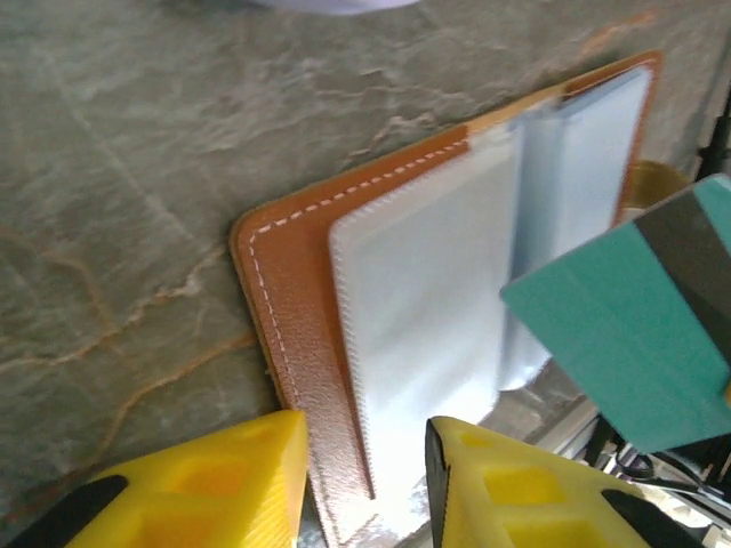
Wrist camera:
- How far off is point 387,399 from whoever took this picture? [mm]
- 112 millimeters
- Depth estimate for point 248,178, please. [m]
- 0.071 meters
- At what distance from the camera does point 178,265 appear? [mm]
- 68 millimeters
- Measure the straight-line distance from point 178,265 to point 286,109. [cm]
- 3.0 centimeters
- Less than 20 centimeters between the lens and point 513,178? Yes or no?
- yes
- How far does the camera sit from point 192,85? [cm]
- 6.0 centimeters
